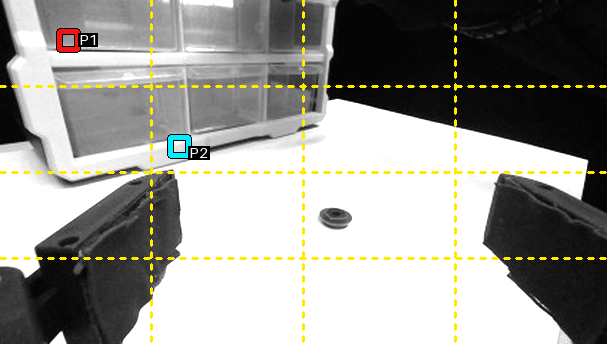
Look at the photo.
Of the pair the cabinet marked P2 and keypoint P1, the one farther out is the cabinet marked P2.
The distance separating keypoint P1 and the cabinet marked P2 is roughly 0.14 metres.
